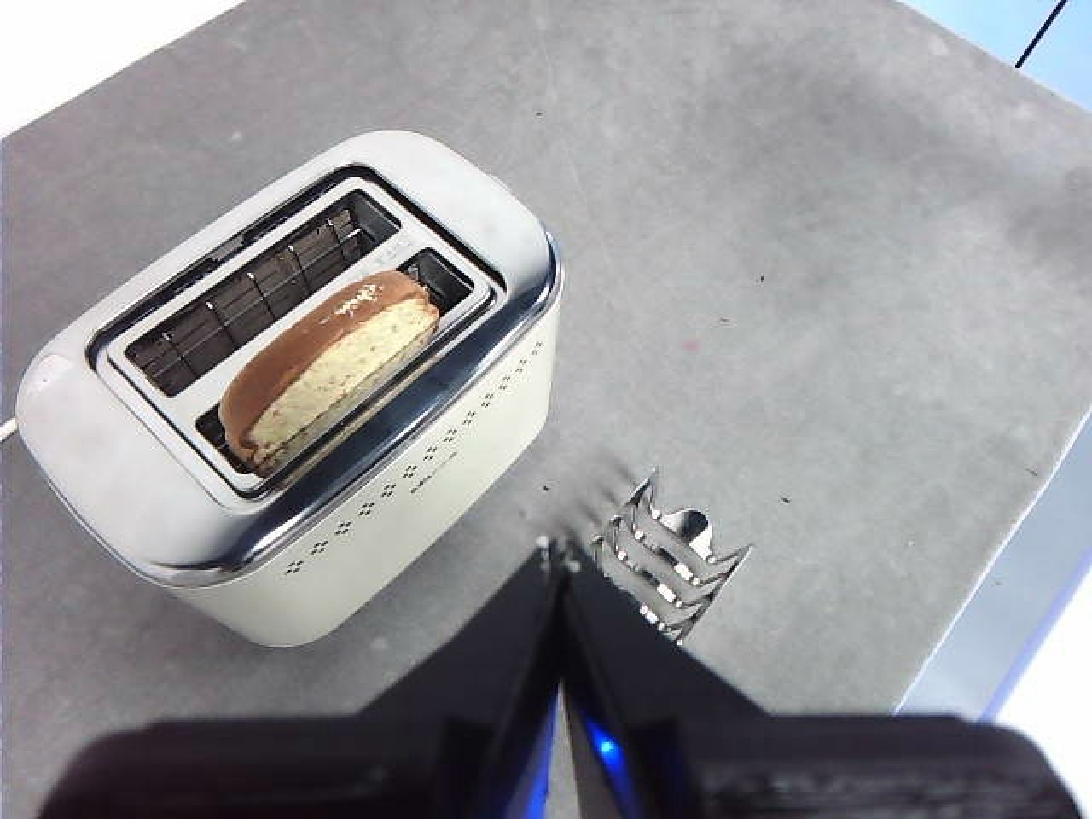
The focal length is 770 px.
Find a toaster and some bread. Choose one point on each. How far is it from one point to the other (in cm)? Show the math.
Toaster: at (278, 553), depth ≈ 33.0 cm
Bread: at (354, 340), depth ≈ 31.5 cm
Offset in the image plane ≈ 9.6 cm
Depth offset = 33.0 - 31.5 = 1.5 cm
Total distance = sqrt(offset in the image plane^2 + depth offset^2) = sqrt(9.6^2 + 1.5^2) = 9.7 cm
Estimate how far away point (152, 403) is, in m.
0.34
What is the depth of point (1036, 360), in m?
0.59
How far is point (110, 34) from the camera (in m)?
0.64
